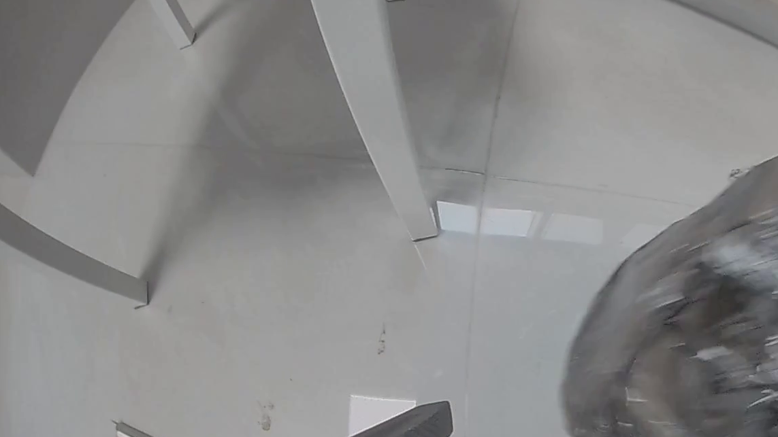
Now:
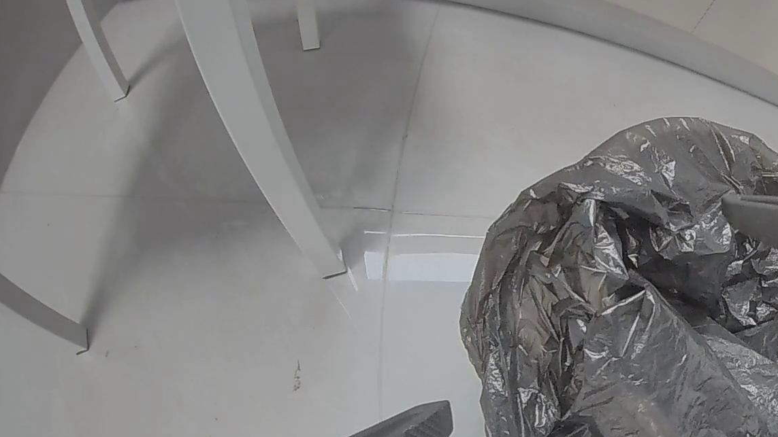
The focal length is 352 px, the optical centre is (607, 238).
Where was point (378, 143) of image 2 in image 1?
[470, 102]
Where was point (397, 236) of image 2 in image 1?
[490, 201]
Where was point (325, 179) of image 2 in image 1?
[415, 137]
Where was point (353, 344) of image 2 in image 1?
[442, 310]
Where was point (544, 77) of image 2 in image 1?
[637, 44]
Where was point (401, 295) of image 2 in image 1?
[493, 262]
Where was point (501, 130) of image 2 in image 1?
[595, 98]
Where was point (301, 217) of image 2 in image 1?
[406, 183]
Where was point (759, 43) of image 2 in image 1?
out of view
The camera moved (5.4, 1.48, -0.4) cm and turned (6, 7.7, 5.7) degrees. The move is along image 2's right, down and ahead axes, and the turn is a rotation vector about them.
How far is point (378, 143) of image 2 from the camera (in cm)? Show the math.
In image 1: (470, 102)
Lens distortion: too large to triangulate
Estimated depth ≈ 38.2 cm
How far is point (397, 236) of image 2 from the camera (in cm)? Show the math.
In image 1: (490, 201)
Lens distortion: too large to triangulate
Estimated depth ≈ 34.5 cm
